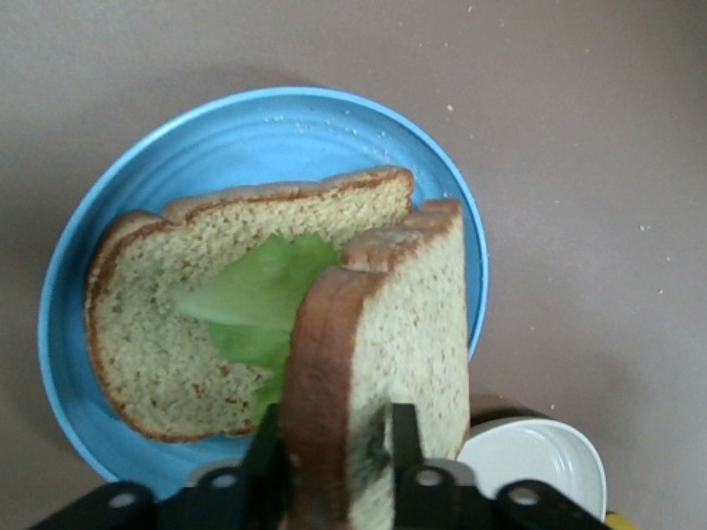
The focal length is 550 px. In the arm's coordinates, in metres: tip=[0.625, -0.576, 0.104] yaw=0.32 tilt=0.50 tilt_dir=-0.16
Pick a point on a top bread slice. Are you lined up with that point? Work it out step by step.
Top bread slice: at (381, 376)
Spot straight below the gripper: (342, 435)
Offset right in the image ≈ 0.005 m
Offset up in the image ≈ 0.030 m
Image right, in the arm's axes = (cos(yaw), sin(yaw)) = (cos(0.32), sin(0.32)) = (0.949, 0.315)
Image up, in the arm's axes = (-sin(yaw), cos(yaw)) = (-0.315, 0.949)
Move = offset right × image right + offset up × image up = 0.005 × (0.949, 0.315) + 0.030 × (-0.315, 0.949) = (-0.005, 0.030) m
New position = tip + move = (0.625, -0.576) + (-0.005, 0.030) = (0.620, -0.546) m
Distance to move = √((-0.005)² + 0.030²) = 0.030 m
Lined up (within 0.02 m)? 0.030 ≥ 0.02, so no
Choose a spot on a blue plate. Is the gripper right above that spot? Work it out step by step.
Blue plate: at (260, 141)
Spot straight below the gripper: (342, 435)
Offset right in the image ≈ 0.008 m, after correcting for the viewing angle (in raw pixels, the point is left of the landing spot)
Offset up in the image ≈ 0.073 m
Image right, in the arm's axes = (cos(yaw), sin(yaw)) = (cos(0.32), sin(0.32)) = (0.949, 0.315)
Image up, in the arm's axes = (-sin(yaw), cos(yaw)) = (-0.315, 0.949)
Move = offset right × image right + offset up × image up = 0.008 × (0.949, 0.315) + 0.073 × (-0.315, 0.949) = (-0.015, 0.072) m
New position = tip + move = (0.625, -0.576) + (-0.015, 0.072) = (0.610, -0.504) m
Distance to move = √((-0.015)² + 0.072²) = 0.074 m
Lined up (within 0.02 m)? 0.074 ≥ 0.02, so no
